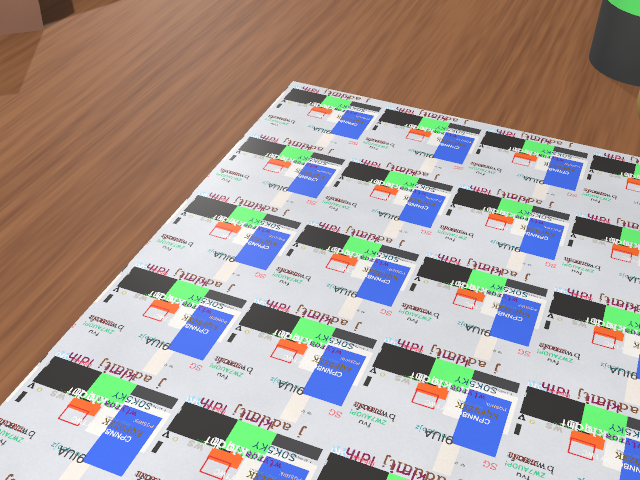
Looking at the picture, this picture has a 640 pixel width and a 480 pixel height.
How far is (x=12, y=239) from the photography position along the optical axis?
365 mm

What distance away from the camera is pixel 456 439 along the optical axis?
28.7cm

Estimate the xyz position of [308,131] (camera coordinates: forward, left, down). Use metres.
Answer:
(0.436, 0.006, -0.056)

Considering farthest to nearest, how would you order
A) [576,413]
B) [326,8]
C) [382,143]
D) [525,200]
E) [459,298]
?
[326,8] > [382,143] > [525,200] > [459,298] > [576,413]

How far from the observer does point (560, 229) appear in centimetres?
37.7

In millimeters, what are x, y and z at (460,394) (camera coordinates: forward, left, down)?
(302, -50, 55)

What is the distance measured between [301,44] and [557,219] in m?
0.21

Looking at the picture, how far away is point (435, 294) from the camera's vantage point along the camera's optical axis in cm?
34.3

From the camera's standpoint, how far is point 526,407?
298 millimetres

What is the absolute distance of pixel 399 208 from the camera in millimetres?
387

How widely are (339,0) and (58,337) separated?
13.06 inches

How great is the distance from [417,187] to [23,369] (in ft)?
0.63

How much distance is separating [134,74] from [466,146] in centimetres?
19.2

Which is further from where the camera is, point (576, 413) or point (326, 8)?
point (326, 8)

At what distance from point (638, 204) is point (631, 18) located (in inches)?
5.00

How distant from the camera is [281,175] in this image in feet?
1.33

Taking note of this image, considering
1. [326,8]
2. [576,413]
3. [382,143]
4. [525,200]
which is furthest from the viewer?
[326,8]

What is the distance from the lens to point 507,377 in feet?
1.01

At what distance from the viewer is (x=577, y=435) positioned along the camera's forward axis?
28.9cm

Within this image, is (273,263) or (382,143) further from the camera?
(382,143)

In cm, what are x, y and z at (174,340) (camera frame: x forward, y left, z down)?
(32.0, 5.5, 3.8)

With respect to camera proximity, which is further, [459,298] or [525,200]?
[525,200]

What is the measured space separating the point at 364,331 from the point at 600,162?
0.17m
